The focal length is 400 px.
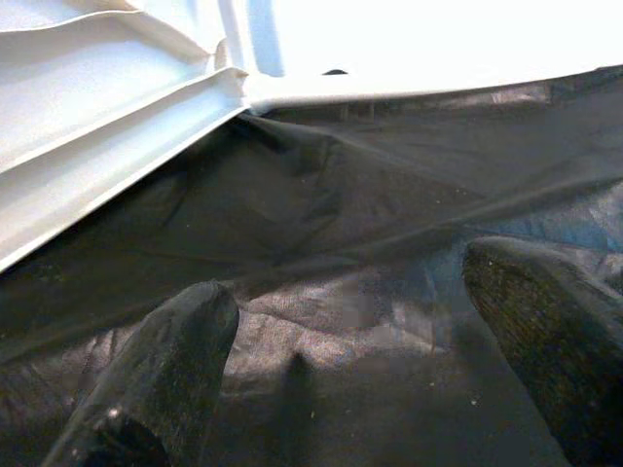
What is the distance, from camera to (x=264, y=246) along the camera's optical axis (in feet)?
0.76

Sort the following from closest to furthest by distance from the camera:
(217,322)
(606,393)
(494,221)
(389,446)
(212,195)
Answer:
(606,393) → (217,322) → (389,446) → (494,221) → (212,195)

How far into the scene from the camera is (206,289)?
90 millimetres

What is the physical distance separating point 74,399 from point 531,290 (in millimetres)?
152

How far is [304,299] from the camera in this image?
0.18 m

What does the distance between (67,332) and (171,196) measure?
0.439 feet

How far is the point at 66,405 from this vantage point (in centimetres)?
14.0

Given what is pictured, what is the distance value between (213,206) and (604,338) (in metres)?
0.25

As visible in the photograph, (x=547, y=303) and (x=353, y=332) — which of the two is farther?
(x=353, y=332)

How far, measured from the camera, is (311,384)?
0.15 m

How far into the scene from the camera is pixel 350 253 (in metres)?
0.20

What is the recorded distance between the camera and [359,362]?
0.506 ft

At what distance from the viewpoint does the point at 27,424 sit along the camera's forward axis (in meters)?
0.14

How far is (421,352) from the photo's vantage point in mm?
155

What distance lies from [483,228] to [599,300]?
14.3 cm

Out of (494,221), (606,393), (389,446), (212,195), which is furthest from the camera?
(212,195)

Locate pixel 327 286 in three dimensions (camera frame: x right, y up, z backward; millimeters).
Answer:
(7, -27, -181)

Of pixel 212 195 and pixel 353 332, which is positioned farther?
pixel 212 195

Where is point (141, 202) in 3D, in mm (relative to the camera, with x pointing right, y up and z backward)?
(-117, 17, -271)

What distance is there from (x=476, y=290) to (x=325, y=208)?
0.17 m

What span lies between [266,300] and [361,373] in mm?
53

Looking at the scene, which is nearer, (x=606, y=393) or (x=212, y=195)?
(x=606, y=393)

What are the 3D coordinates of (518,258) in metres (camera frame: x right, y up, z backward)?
(0.043, -0.006, -0.082)
